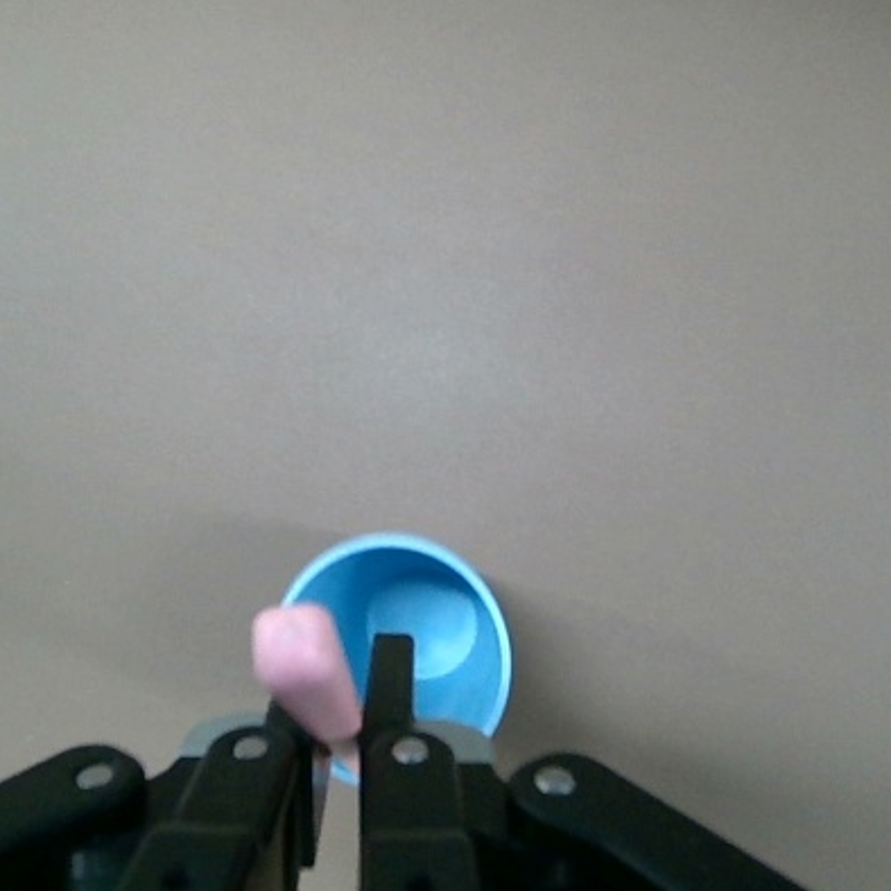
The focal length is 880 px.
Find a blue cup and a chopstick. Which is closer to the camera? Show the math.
Blue cup: pixel (453, 618), depth ≈ 36.5 cm
Chopstick: pixel (301, 675), depth ≈ 10.9 cm
Comparison: 10.9 < 36.5
Answer: chopstick
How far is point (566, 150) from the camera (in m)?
0.403
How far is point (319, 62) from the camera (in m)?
0.422
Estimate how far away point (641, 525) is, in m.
0.377
